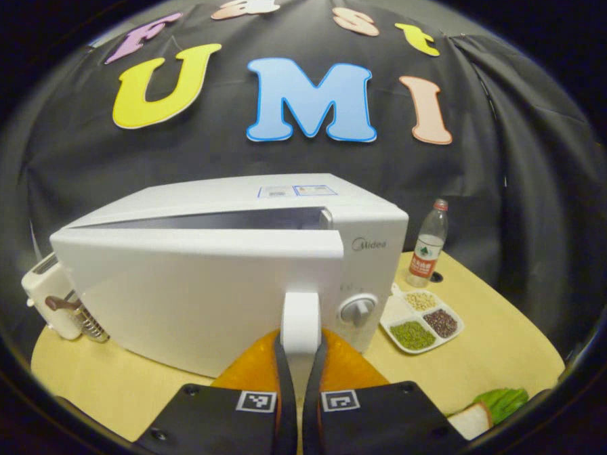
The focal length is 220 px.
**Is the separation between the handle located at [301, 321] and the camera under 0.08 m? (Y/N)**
N

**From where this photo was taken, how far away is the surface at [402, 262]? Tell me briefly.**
The depth at the surface at [402, 262] is 0.573 m.

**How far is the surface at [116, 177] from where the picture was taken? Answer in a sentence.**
The surface at [116, 177] appears at a camera distance of 0.408 m.

